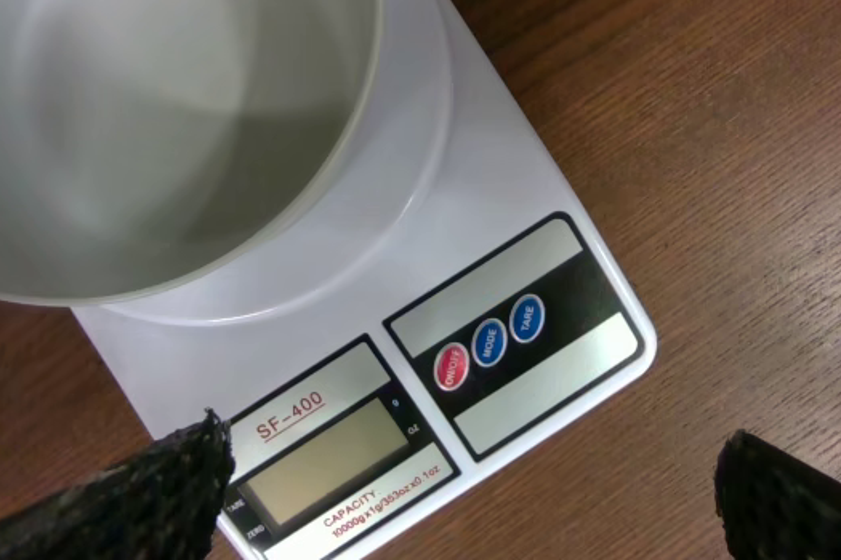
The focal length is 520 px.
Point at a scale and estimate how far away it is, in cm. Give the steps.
Location: (398, 357)
Endpoints: (144, 422), (550, 158)
Apparent span = sqrt((550 - 144)^2 + (422 - 158)^2) = 484 px
Physical span ≈ 15.2 cm
Distance = focal length * physical span / apparent span = 520 * 15.2 / 484 = 16.3 cm
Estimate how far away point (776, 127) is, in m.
0.193
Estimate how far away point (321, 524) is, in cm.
16.7
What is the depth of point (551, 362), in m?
0.170
